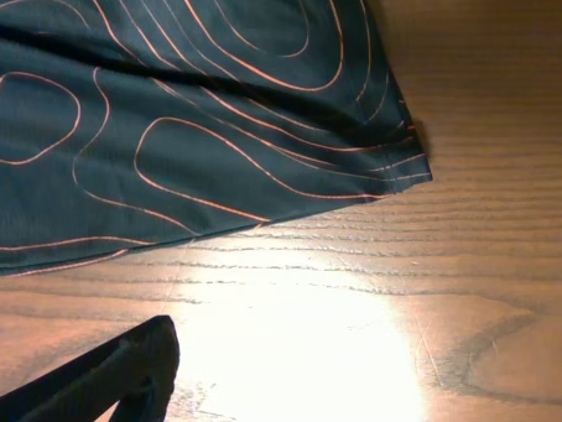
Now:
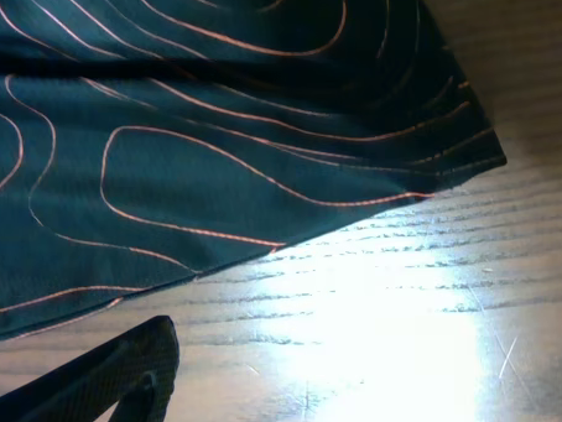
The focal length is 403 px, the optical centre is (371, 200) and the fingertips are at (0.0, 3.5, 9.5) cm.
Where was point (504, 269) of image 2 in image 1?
[426, 263]
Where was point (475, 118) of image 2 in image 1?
[415, 147]
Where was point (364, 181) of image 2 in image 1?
[334, 181]
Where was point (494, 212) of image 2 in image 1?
[422, 219]
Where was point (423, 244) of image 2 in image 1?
[370, 237]
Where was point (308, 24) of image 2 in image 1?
[314, 71]
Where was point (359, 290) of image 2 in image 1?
[317, 267]
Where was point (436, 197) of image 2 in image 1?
[383, 200]
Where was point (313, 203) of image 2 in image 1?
[295, 193]
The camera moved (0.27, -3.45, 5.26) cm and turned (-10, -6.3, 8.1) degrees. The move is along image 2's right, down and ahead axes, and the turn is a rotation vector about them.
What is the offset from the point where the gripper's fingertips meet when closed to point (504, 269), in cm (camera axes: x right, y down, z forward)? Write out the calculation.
In image 1: (426, 263)
Lens distortion: small
With the camera's turn undone = (426, 263) rotated by (10, 6.3, -8.1) degrees = (475, 181)
Shift in y = 181 − 269 = -88 px
Pixels from centre = 181 − 200 = -19 px
Depth = (focal length × move down − pixels from centre × move ahead) ÷ shift = (403 × (-3.45) − (-19) × 5.26) ÷ (-88) = (-1390.35 − (-99.94)) ÷ (-88) = -1290.41 ÷ (-88) = 14.7 cm
Right of the camera = (x − centre x) × depth ÷ focal length = (504 − 371) × 14.7 ÷ 403 = 4.9 cm
Down from the camera = (y − centre y) × depth ÷ focal length = (269 − 200) × 14.7 ÷ 403 = 2.5 cm
From the fingertips = (right, down, depth) − fingertips = (4.9, 2.5, 14.7) − (0.0, 3.5, 9.5) = (4.9, -1.0, 5.2) cm
Is that point where the fingertips would close? no
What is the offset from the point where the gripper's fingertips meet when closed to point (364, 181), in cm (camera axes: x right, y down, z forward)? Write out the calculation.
In image 1: (334, 181)
Lens distortion: small
With the camera's turn undone = (334, 181) rotated by (10, 6.3, -8.1) degrees = (371, 112)
Shift in y = 112 − 181 = -69 px
Pixels from centre = 112 − 200 = -88 px
Depth = (focal length × move down − pixels from centre × move ahead) ÷ shift = (403 × (-3.45) − (-88) × 5.26) ÷ (-69) = (-1390.35 − (-462.88)) ÷ (-69) = -927.47 ÷ (-69) = 13.4 cm
Right of the camera = (x − centre x) × depth ÷ focal length = (364 − 371) × 13.4 ÷ 403 = -0.2 cm
Down from the camera = (y − centre y) × depth ÷ focal length = (181 − 200) × 13.4 ÷ 403 = -0.6 cm
From the fingertips = (right, down, depth) − fingertips = (-0.2, -0.6, 13.4) − (0.0, 3.5, 9.5) = (-0.2, -4.1, 3.9) cm
Is that point where the fingertips would close? no
